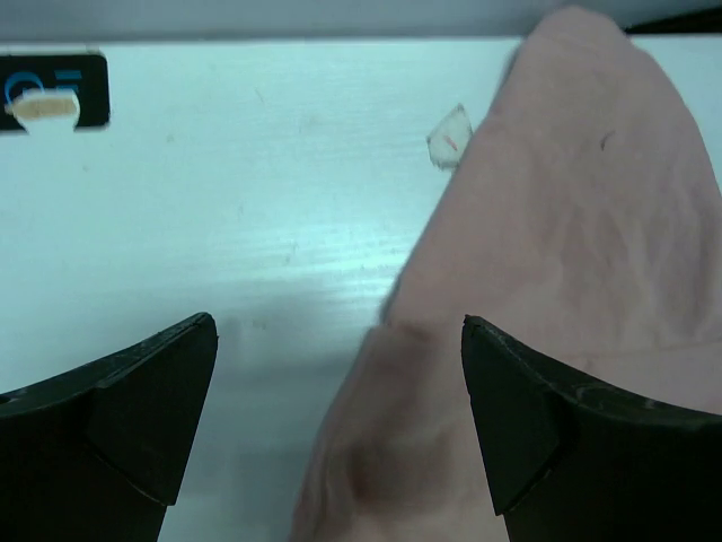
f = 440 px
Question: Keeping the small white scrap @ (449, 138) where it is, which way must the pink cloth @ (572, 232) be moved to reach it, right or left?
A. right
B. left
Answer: B.

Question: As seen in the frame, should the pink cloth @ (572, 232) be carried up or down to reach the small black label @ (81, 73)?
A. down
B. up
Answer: B.

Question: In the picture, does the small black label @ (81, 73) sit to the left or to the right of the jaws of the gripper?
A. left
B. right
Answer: A.

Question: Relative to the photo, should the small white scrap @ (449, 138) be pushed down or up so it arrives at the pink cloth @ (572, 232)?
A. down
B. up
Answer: A.

